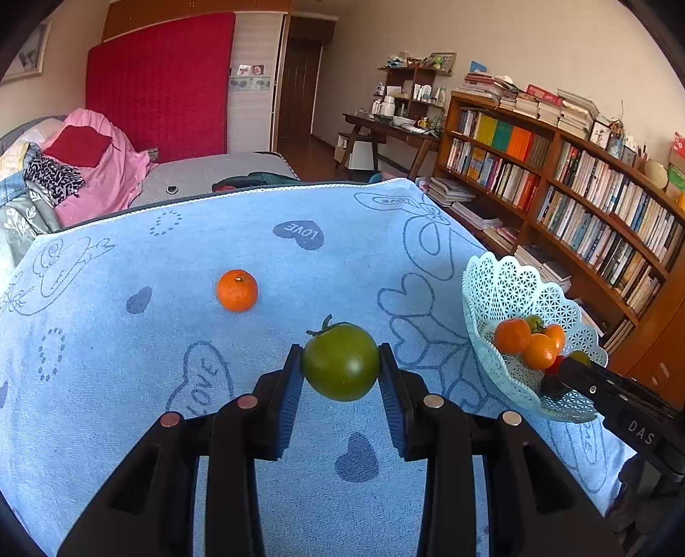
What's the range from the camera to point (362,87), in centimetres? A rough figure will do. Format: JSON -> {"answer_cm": 282}
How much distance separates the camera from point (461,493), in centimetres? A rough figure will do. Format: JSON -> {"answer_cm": 4}
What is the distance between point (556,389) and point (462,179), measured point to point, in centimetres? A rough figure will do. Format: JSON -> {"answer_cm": 163}
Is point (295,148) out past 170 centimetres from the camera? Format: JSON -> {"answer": true}
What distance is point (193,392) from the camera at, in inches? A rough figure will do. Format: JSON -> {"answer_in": 7}
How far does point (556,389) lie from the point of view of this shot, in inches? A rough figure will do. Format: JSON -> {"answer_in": 7}
